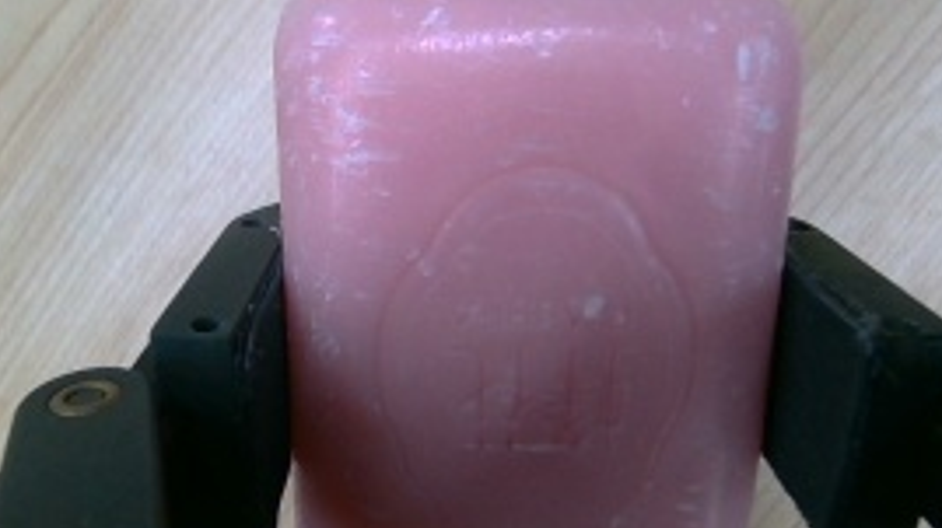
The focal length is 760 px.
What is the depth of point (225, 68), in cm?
16.9
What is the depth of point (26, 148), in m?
0.175
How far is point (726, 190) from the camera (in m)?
0.077
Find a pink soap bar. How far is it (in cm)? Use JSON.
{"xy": [537, 124], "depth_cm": 7.6}
